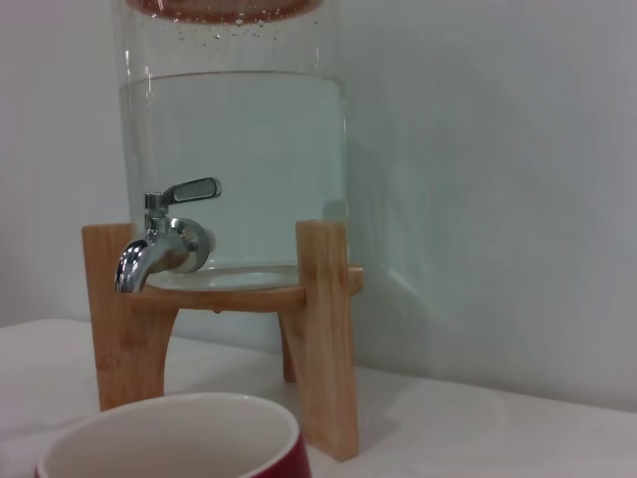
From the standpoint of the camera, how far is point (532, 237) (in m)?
0.45

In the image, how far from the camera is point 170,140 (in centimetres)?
36.8

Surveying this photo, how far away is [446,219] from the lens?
482 millimetres

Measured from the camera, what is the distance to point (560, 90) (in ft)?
1.39

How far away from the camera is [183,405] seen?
0.768ft

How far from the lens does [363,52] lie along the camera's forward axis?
504mm

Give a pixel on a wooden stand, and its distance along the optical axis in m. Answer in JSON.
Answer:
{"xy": [324, 329], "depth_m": 0.357}

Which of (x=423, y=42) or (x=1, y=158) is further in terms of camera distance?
(x=1, y=158)

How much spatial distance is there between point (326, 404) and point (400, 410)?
95mm

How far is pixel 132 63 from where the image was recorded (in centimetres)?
37.6

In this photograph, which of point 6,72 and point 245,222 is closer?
point 245,222

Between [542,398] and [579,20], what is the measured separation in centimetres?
27.2

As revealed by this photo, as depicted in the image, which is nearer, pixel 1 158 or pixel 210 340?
pixel 210 340

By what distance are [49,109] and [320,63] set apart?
508 mm

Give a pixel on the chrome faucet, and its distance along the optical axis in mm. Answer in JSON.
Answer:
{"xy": [164, 245], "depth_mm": 344}

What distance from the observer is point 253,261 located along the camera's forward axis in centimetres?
37.8

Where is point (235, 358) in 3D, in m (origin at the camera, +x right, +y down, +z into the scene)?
(-0.089, 0.115, 0.596)

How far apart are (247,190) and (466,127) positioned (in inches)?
7.48

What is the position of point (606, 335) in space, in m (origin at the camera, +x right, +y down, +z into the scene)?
(0.198, 0.066, 0.428)
